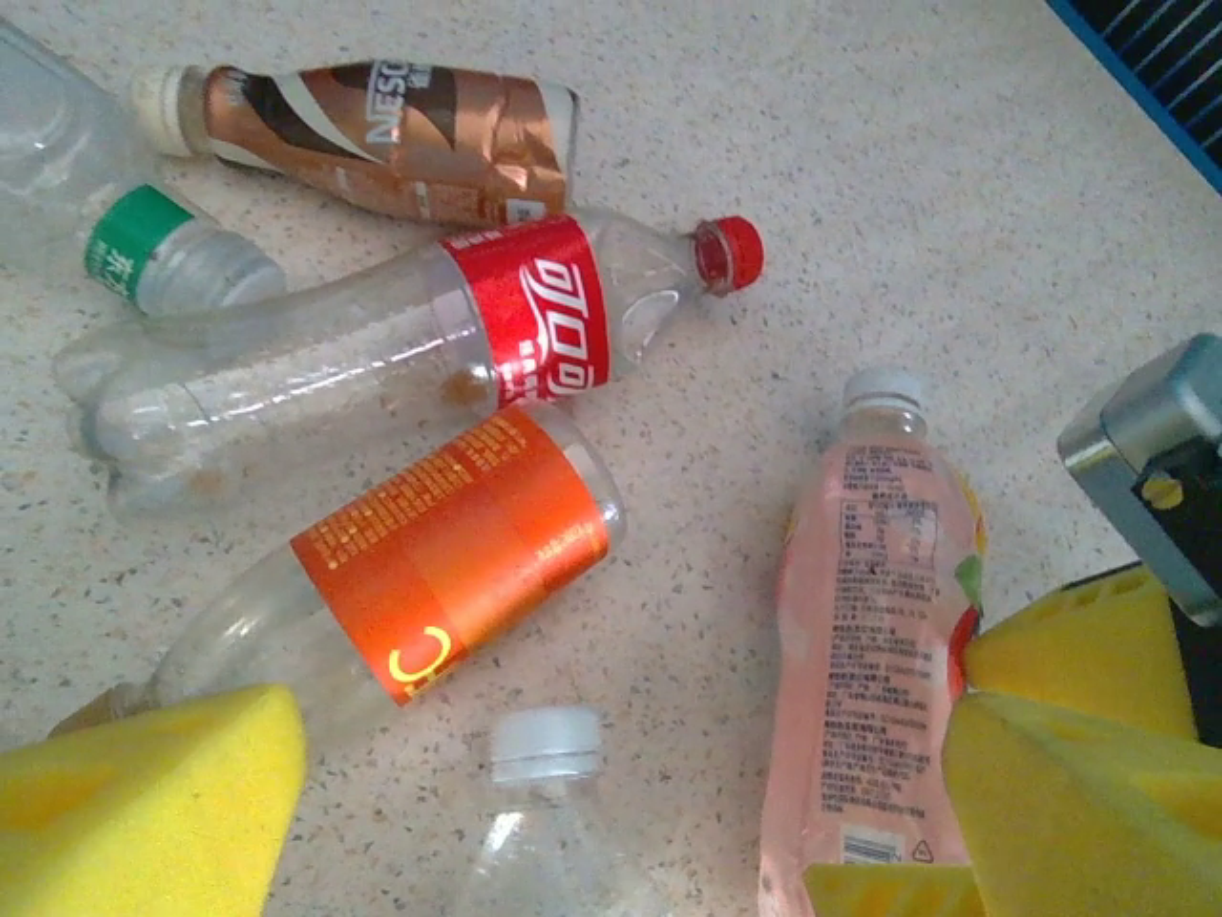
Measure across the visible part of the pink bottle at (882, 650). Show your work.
Actual size ≈ 5.5 cm
Endpoints: (779, 645), (962, 654)
Size in pixels = √((962 - 779)² + (654 - 645)²) = 183 px
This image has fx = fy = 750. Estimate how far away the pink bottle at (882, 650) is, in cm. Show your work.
Distance = focal length · actual size / size in pixels = 750 · 5.5 / 183 = 22.5 cm
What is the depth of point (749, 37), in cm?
42.3
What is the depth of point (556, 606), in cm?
26.2
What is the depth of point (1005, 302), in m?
0.388
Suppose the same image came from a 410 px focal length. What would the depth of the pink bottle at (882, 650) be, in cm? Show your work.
Distance = focal length · actual size / size in pixels = 410 · 5.5 / 183 = 12.3 cm
